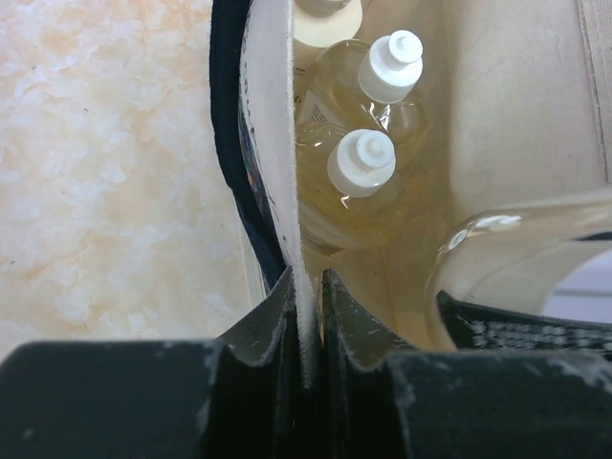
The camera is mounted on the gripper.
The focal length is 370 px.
in the picture how much farther away the spot at (348, 61) is than the spot at (69, 349)
Answer in a sentence. The spot at (348, 61) sits 7.1 inches further back.
What's the distance from my viewpoint to the spot at (186, 252)? Answer in a sentence. I'd say 12.9 inches.
Can you tell me whether the spot at (26, 159) or the spot at (405, 413) is closer to the camera? Tell me briefly. Going with the spot at (405, 413).
how far away is the spot at (186, 252) from the spot at (69, 349)
Tell me briefly. About 12.1 inches, straight-line.
